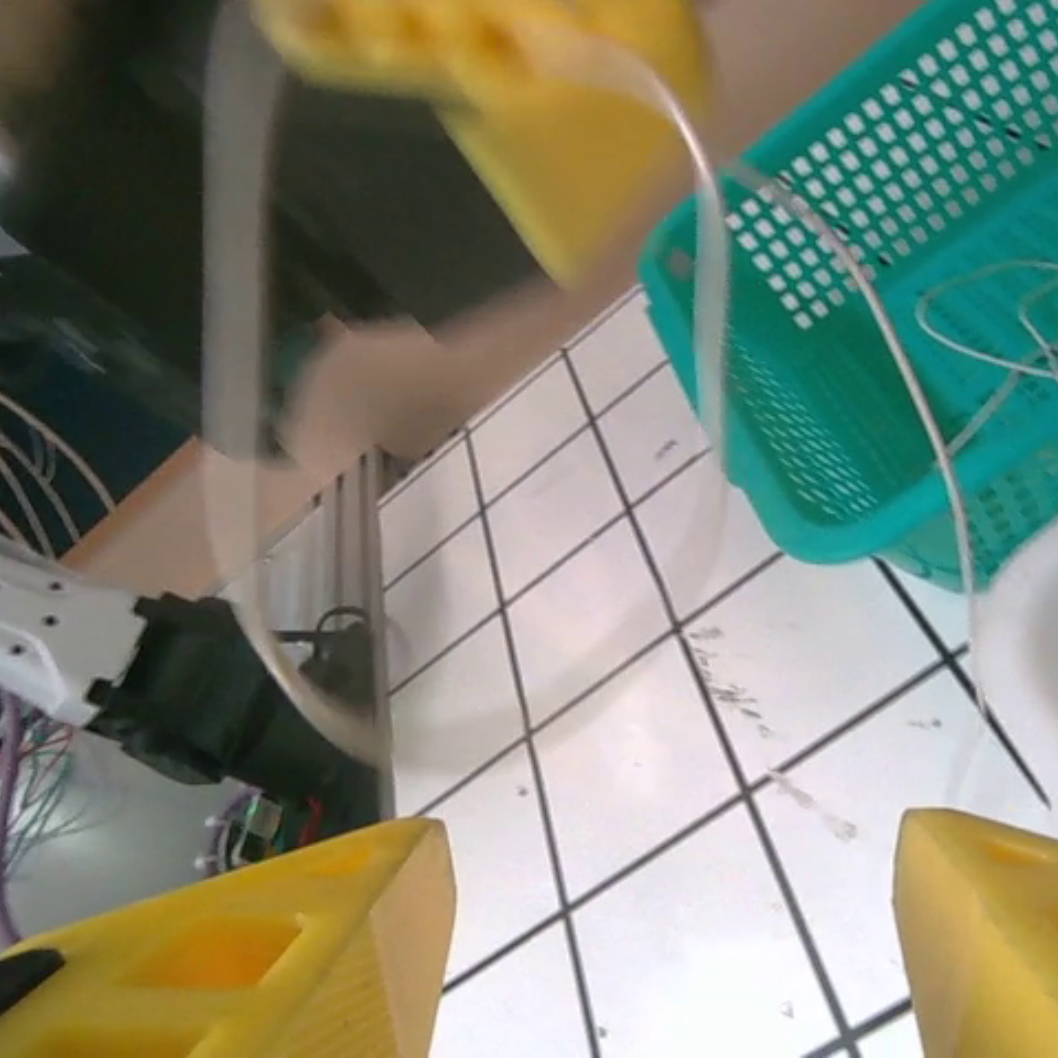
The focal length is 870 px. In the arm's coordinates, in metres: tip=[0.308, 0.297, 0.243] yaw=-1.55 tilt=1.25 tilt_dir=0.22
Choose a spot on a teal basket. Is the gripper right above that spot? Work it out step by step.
Teal basket: at (832, 419)
Spot straight below the gripper: below the image
Error right in the image ≈ -0.029 m
Error up in the image ≈ 0.298 m
Image right, in the arm's axes = (cos(yaw), sin(yaw)) = (cos(-1.55), sin(-1.55)) = (0.021, -1.000)
Image up, in the arm's axes = (-sin(yaw), cos(yaw)) = (1.000, 0.021)
Move = error right × image right + error up × image up = -0.029 × (0.021, -1.000) + 0.298 × (1.000, 0.021) = (0.297, 0.035) m
Target = tip + move = (0.308, 0.297) + (0.297, 0.035) = (0.605, 0.332) m
Distance to move = √(0.297² + 0.035²) = 0.299 m
Lined up (within 0.02 m)? 0.299 ≥ 0.02, so no
